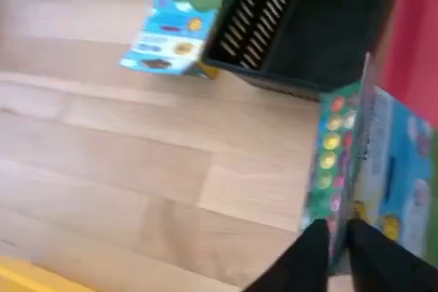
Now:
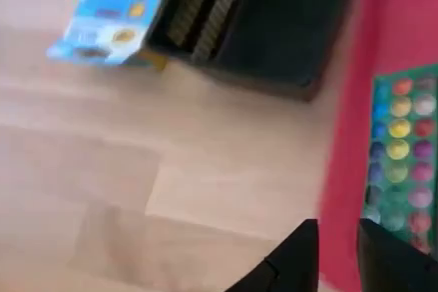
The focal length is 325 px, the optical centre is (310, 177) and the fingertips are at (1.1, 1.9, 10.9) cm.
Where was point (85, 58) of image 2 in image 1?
[149, 68]
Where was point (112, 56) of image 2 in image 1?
[172, 66]
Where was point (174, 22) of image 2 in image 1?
[228, 33]
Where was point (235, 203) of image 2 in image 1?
[276, 200]
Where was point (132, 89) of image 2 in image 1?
[189, 95]
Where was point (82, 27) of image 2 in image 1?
[148, 41]
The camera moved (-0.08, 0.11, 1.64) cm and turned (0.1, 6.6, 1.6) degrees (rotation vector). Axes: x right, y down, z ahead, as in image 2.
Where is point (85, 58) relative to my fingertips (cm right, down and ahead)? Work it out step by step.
In image 1: (149, 68)
Lens distortion: small, but the point shifts too little to triangulate reliably
Estimated depth ≈ 23.5 cm
Right of the camera ≈ -16.5 cm
Down from the camera ≈ -8.7 cm
From the fingertips = (right, down, depth) − fingertips = (-16.5, -8.7, 23.5) − (1.1, 1.9, 10.9) = (-17.6, -10.6, 12.6) cm
Between the fingers? no
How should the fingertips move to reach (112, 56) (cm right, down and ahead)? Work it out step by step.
In image 1: (172, 66)
Lens distortion: small, but the point shifts too little to triangulate reliably
Estimated depth ≈ 23.1 cm
Right of the camera ≈ -14.3 cm
Down from the camera ≈ -8.7 cm
From the fingertips = (right, down, depth) − fingertips = (-14.3, -8.7, 23.1) − (1.1, 1.9, 10.9) = (-15.4, -10.6, 12.2) cm
Between the fingers? no
